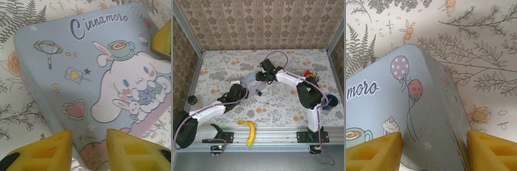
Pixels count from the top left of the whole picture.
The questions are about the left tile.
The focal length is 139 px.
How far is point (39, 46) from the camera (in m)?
0.109
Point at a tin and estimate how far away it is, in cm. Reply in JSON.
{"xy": [89, 81], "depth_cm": 11.7}
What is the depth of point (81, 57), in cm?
12.1
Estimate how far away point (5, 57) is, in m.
0.171
